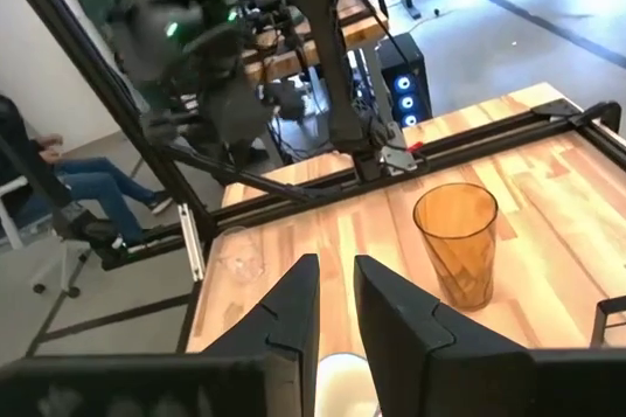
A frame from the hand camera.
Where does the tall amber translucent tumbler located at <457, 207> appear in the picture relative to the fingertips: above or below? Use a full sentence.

In the picture, the tall amber translucent tumbler located at <457, 207> is above the fingertips.

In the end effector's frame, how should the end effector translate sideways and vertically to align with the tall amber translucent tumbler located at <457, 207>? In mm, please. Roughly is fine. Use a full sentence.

It's 170 millimeters right and 110 millimeters down in the gripper's frame.

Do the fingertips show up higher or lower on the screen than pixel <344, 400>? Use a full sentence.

In the camera image, the fingertips appear higher than pixel <344, 400>.

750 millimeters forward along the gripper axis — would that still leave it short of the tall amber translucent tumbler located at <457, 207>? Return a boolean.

false

